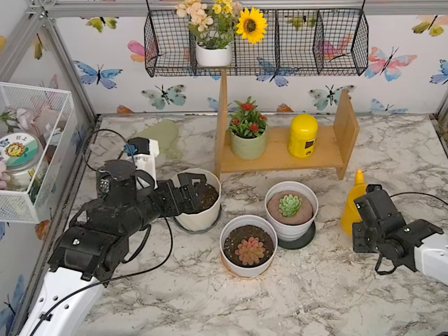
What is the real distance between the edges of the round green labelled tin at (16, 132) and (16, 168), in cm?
7.1
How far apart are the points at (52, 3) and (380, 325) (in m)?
1.112
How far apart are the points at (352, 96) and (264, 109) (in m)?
0.295
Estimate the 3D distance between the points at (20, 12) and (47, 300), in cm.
77.5
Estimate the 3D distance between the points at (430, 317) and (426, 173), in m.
0.418
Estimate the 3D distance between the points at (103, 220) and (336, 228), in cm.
63.4
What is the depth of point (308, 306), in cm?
85.0
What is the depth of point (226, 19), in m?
0.885
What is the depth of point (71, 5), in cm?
93.6
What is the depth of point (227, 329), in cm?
82.1
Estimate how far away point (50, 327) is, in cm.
43.3
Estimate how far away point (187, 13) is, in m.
0.852
